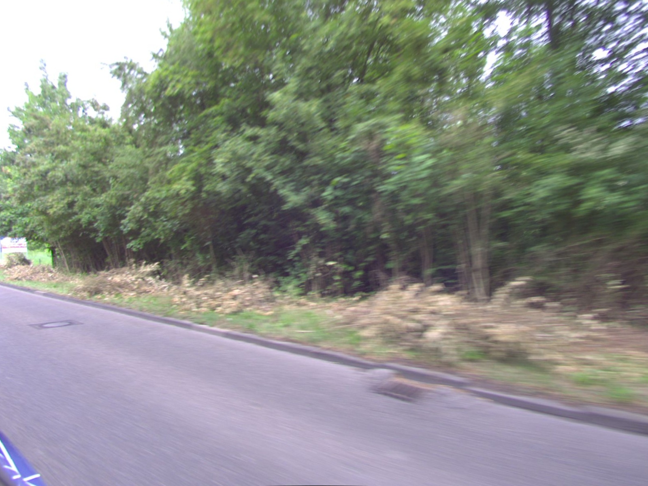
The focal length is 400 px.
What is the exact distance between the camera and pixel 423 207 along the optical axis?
803 centimetres

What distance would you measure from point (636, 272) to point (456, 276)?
313 cm

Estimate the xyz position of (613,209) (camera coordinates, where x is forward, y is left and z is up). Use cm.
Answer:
(616, -437, 50)

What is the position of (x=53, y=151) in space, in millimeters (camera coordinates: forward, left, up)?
(16260, 10983, 3605)

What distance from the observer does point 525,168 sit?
845 centimetres

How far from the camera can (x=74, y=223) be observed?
17.6m

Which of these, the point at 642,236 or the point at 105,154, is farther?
the point at 105,154

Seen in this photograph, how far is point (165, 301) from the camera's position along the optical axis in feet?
31.8

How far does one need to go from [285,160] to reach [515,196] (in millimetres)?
5159

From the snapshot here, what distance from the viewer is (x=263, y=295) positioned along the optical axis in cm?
828

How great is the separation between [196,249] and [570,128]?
35.2 feet

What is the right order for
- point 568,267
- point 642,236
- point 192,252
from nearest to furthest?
point 642,236 < point 568,267 < point 192,252

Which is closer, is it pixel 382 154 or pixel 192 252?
pixel 382 154

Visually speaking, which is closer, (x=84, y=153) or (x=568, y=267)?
(x=568, y=267)

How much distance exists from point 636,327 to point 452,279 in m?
4.34

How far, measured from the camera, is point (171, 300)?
9.58m

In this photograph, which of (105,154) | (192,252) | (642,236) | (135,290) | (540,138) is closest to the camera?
(642,236)

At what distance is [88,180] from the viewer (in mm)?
16659

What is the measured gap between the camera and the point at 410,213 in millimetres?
8304

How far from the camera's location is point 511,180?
7.01 meters

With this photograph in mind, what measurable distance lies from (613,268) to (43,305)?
1310 cm

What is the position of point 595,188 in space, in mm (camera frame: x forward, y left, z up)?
(6074, -4048, 786)

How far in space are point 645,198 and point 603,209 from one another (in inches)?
61.9
